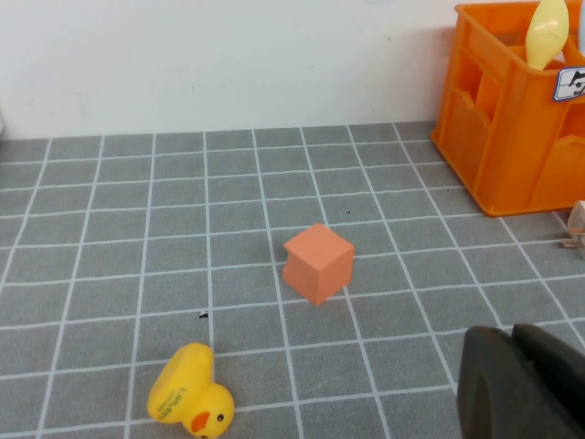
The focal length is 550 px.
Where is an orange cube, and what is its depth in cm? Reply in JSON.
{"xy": [317, 262], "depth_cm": 36.9}
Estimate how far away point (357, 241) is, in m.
0.440
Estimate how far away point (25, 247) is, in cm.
42.8
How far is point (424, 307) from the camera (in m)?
0.389
